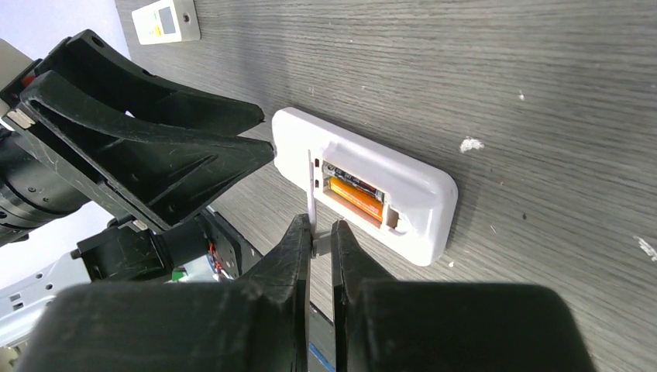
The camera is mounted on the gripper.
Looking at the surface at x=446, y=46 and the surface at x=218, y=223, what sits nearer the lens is the surface at x=446, y=46.
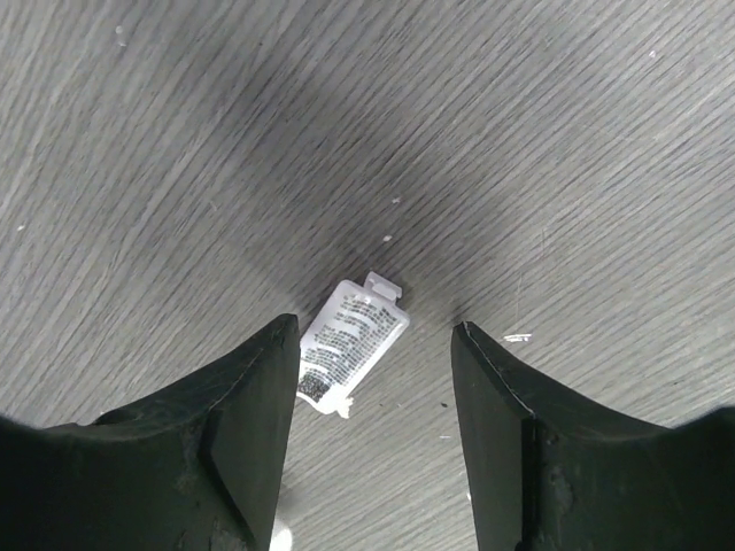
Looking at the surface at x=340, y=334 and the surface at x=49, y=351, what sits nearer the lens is the surface at x=340, y=334.
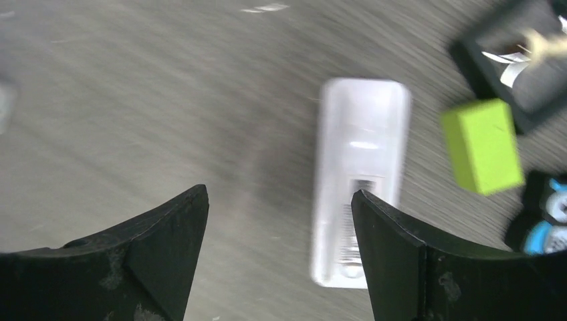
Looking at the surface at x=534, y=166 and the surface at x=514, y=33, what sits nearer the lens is the surface at x=514, y=33.
